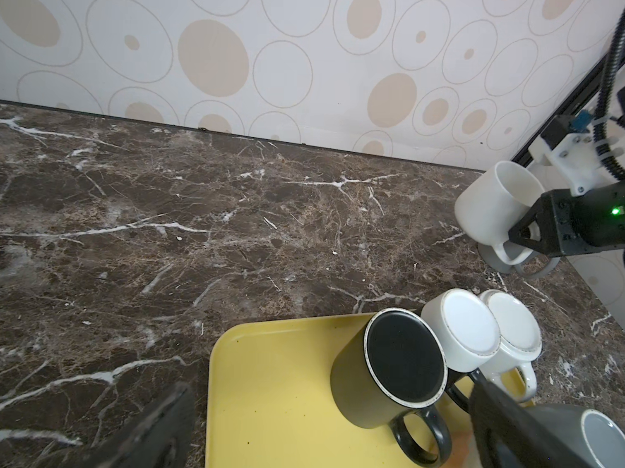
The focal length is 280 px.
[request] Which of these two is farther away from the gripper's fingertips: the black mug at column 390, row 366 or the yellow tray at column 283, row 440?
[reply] the yellow tray
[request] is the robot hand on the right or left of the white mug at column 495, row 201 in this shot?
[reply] left
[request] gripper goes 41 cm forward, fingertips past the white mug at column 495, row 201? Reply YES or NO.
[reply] YES
